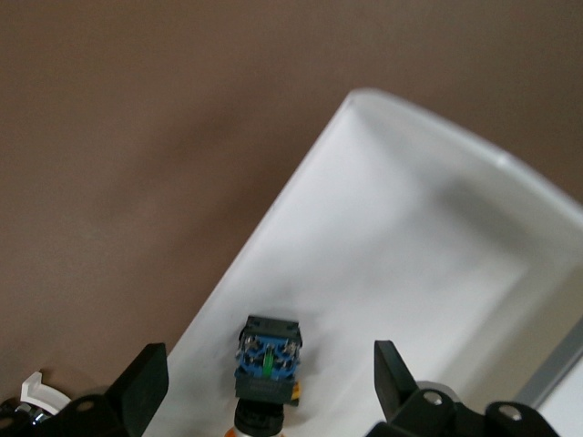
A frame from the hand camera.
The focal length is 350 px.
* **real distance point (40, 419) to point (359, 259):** 47.5 centimeters.
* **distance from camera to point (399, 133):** 22.3 centimeters.
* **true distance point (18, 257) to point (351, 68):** 45.9 centimeters.
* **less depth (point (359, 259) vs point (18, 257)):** Point (359, 259).
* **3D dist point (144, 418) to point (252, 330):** 12.3 centimeters.
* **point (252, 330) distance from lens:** 24.7 centimeters.
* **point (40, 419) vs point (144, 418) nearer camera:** Point (144, 418).
